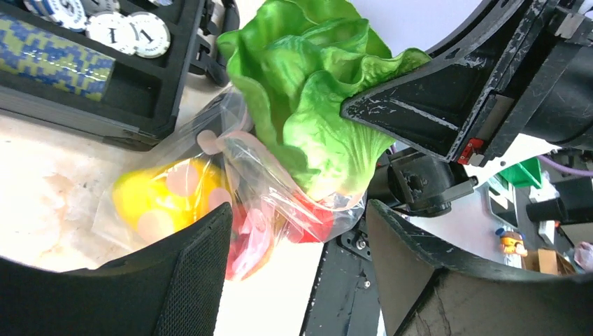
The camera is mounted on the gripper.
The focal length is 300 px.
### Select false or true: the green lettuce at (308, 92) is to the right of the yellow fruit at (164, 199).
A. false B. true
B

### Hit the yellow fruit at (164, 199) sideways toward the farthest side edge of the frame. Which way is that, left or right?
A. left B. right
B

